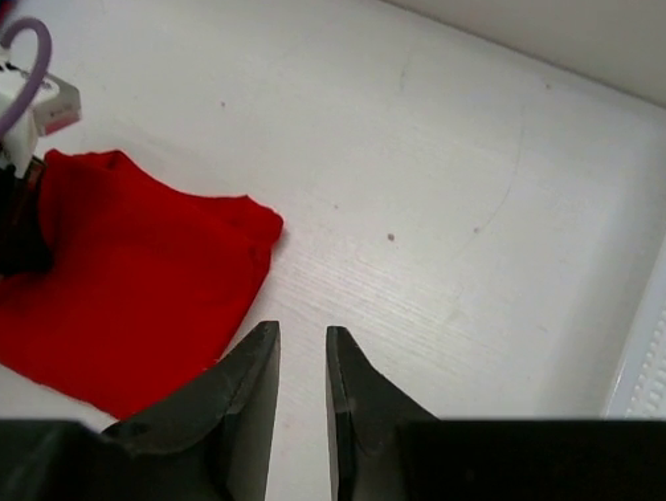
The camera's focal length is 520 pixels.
In camera coordinates, the spot at pixel <64, 304> has a depth of 434 mm.
Of the pair the spot at pixel <637, 61> and the spot at pixel <233, 390>, the one farther out is the spot at pixel <637, 61>.
From where the picture was taken, the spot at pixel <502, 308> is about 433 mm away.
The spot at pixel <421, 207> lies at roughly 463 mm from the camera.
The depth of the spot at pixel <656, 398> is 397 mm.
The z-distance from the camera to the spot at pixel <603, 27> is 432 mm.
In the real scene, the spot at pixel <502, 308> and the spot at pixel <656, 398> are separated by 133 mm, point to point.
